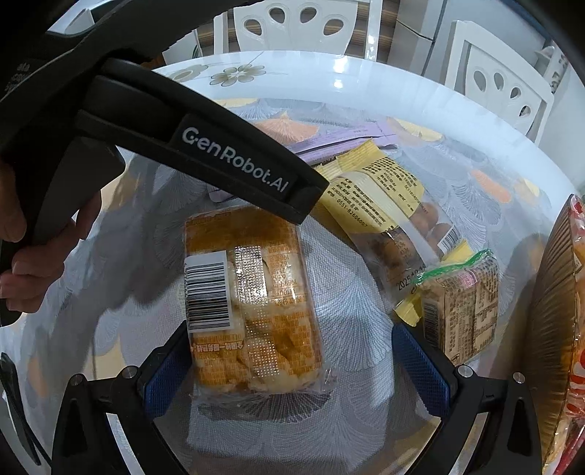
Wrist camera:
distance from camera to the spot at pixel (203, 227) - 90 mm
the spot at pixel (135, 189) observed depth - 135 mm
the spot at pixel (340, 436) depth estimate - 80 mm
